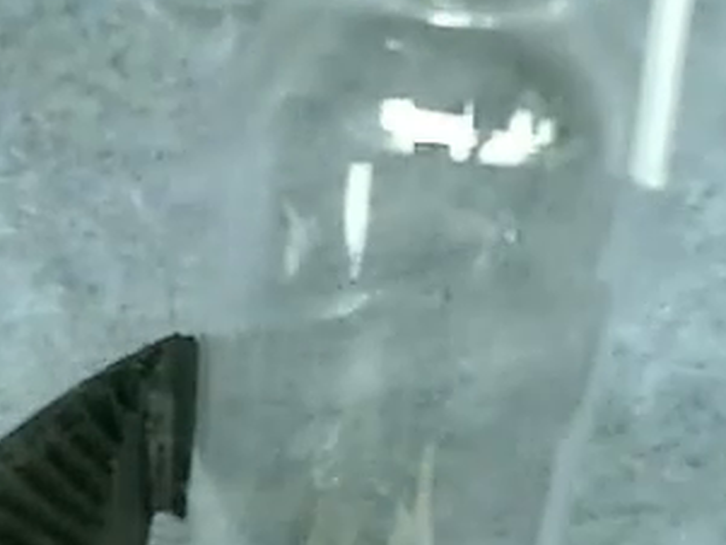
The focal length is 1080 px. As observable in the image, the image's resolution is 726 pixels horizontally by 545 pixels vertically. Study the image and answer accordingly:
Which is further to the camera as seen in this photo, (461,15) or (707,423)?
(707,423)

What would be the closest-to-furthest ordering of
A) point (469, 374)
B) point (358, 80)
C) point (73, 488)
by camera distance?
point (73, 488) < point (358, 80) < point (469, 374)

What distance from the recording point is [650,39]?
0.120m

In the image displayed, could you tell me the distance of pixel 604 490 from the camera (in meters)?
0.154

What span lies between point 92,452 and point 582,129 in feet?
0.211

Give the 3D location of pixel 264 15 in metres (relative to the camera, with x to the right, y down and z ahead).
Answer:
(-0.011, -0.028, 0.117)

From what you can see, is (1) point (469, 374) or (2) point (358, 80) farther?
(1) point (469, 374)

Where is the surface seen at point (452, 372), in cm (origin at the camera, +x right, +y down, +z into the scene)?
(1.1, 1.3, 14.3)

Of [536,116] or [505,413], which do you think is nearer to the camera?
[536,116]

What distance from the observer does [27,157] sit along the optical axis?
0.125 metres

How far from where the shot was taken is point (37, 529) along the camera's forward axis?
9.6cm

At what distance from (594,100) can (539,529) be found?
6.4cm

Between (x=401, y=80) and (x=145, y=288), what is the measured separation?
0.136 ft

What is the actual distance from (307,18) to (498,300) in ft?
0.143

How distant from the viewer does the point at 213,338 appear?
0.139 m

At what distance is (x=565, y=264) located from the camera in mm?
135

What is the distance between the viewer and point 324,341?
0.140 metres

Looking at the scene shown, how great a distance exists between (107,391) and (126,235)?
0.081 ft

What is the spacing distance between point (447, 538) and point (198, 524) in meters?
0.034

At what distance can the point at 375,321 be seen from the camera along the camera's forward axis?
138 mm

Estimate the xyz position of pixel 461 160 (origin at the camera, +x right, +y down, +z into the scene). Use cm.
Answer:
(1.2, -1.3, 12.7)

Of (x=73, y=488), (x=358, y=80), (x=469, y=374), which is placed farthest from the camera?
(x=469, y=374)

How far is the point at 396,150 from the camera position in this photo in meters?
0.126
